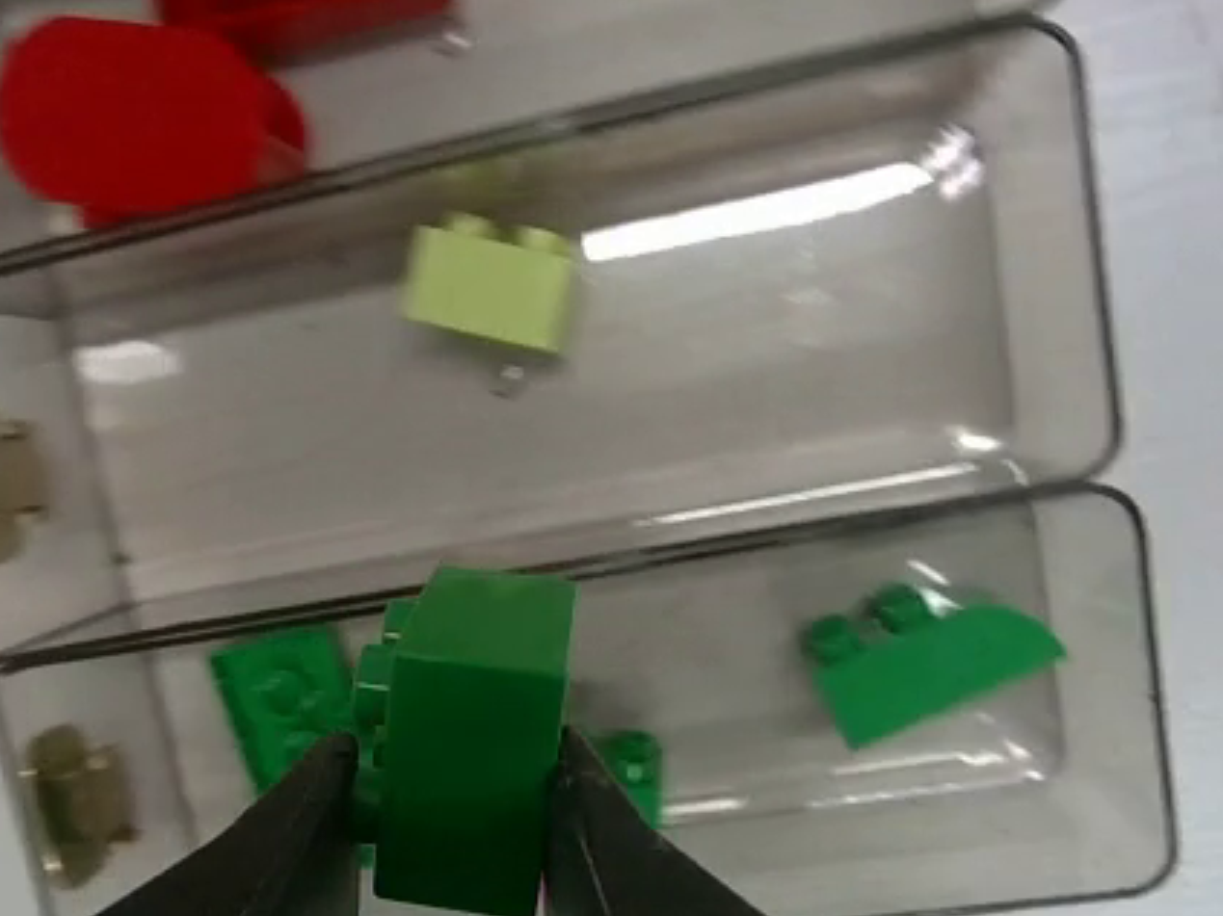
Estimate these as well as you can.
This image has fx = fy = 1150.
**Point to a dark green brick, then give the depth in cm.**
(478, 663), 13.0 centimetres

**Where in the image can you see any containers?**
(837, 339)

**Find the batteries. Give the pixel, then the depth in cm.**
I don't see the batteries anywhere in the frame.

**Do you see a single yellow-green brick anywhere?**
Yep.

